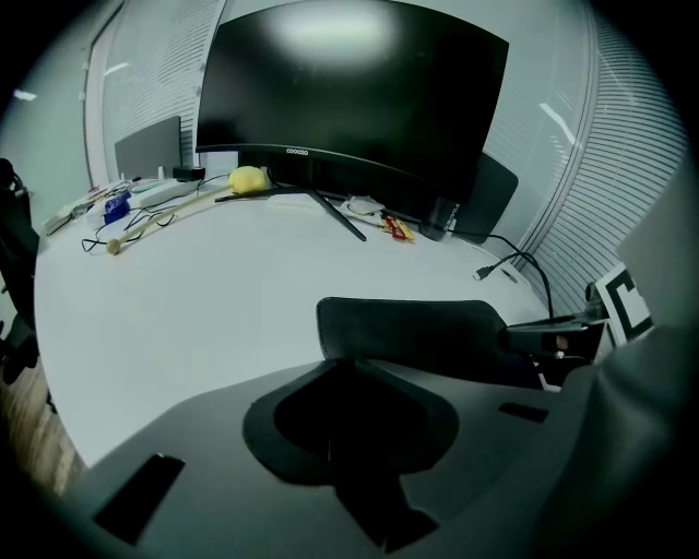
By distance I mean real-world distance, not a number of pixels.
Determine the distance from the point at (384,278) to the point at (393,138). Round it.
Answer:
9 in.
Distance of the point at (384,278) from the lens? Round it.
Answer:
8 in.
Check whether the distance from the camera to the point at (370,264) is below 4 in.
Answer:
No.
Please verify whether the lens is less than 4 in from the point at (393,138).
Answer:
No.
